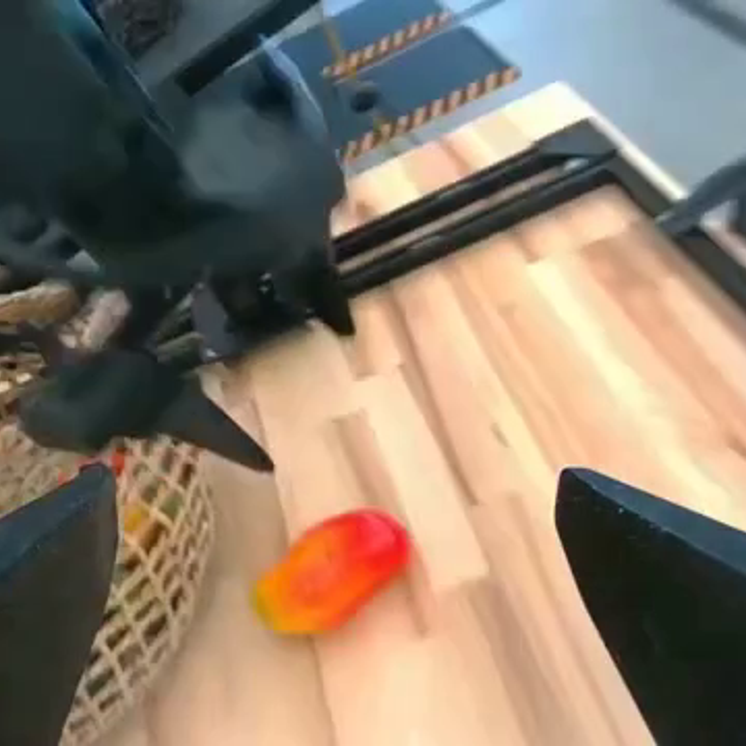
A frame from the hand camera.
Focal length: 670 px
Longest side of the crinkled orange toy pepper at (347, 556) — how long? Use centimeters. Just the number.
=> 11.1
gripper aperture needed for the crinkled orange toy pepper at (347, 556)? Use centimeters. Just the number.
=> 6.0
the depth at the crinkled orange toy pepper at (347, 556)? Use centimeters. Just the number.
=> 45.9
